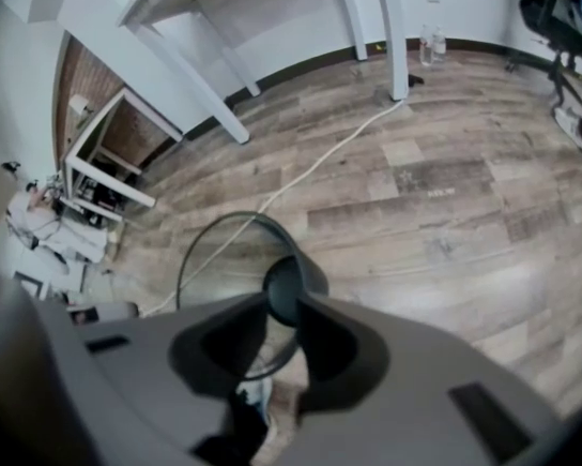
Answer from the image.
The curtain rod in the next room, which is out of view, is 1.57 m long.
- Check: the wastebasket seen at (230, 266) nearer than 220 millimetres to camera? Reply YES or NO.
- NO
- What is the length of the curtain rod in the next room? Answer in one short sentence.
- The curtain rod is 1.57 m long.
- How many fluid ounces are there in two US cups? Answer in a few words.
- 16 US fluid ounces
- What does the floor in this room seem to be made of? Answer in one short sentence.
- It seems to be made of wood or wood-look planks.
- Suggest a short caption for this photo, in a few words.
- Gripper above an office floor
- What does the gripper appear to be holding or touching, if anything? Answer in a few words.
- Apparently a dark, see-through bin
